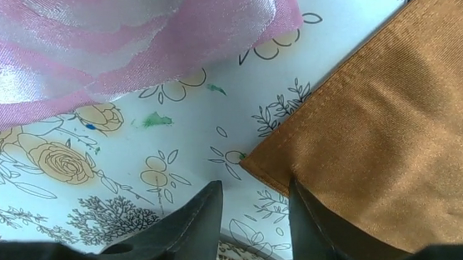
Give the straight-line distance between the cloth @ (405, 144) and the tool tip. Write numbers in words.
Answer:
Three inches.
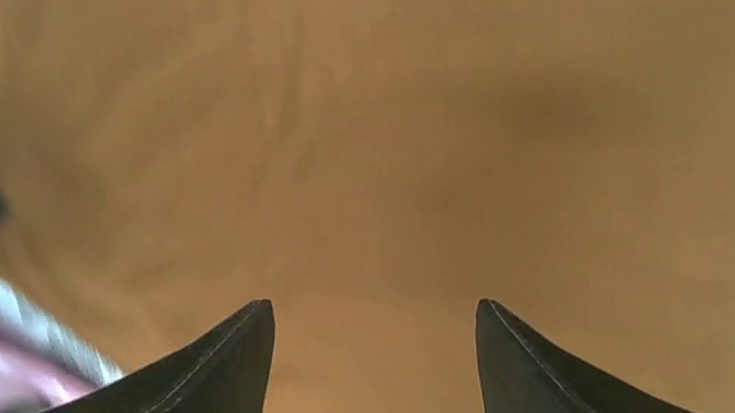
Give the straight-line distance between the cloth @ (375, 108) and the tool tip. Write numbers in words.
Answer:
Five inches.
